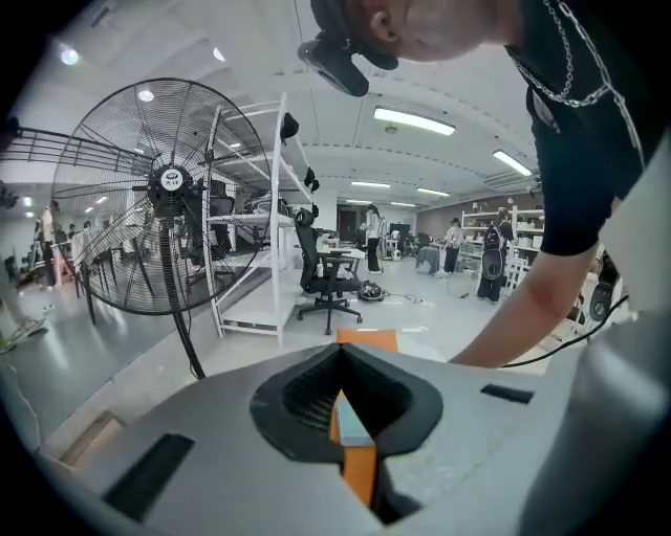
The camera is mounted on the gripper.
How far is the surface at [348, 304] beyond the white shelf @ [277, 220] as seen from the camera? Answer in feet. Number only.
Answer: 3.3
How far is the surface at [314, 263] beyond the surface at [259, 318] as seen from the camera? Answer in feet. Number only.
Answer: 0.9
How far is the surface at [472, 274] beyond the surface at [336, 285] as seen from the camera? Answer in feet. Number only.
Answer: 8.0
